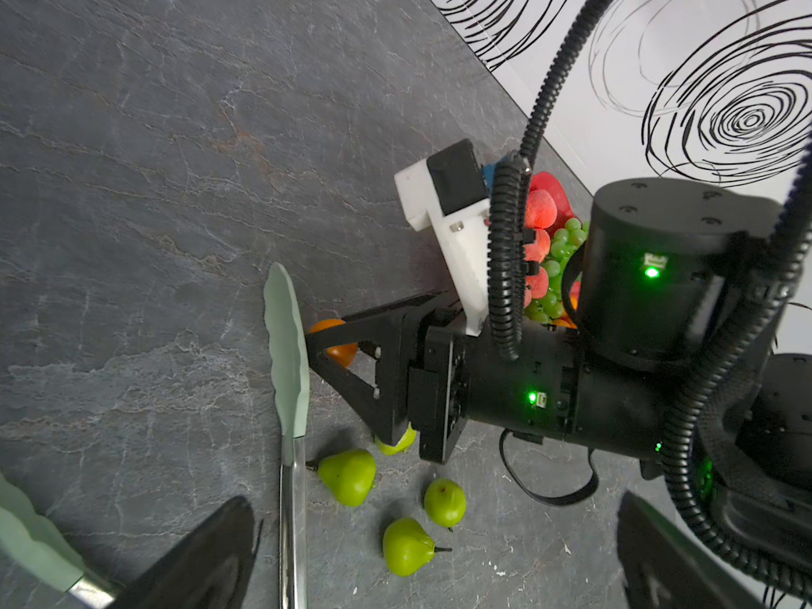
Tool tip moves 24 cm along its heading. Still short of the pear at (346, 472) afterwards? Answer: no
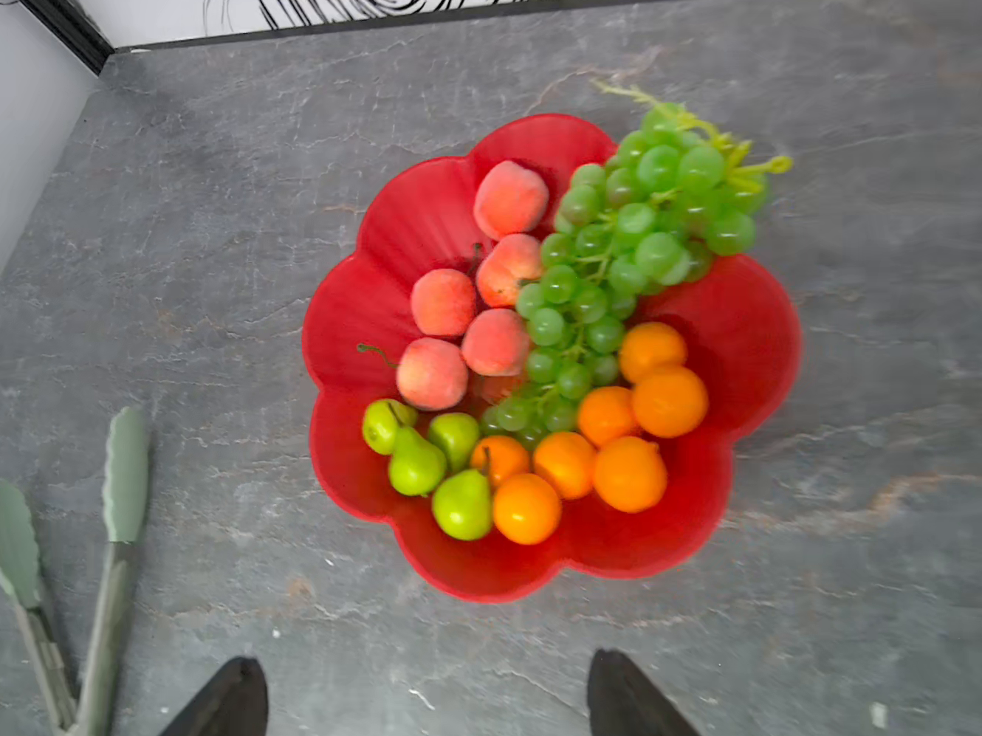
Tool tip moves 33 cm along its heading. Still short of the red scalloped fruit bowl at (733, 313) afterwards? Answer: no
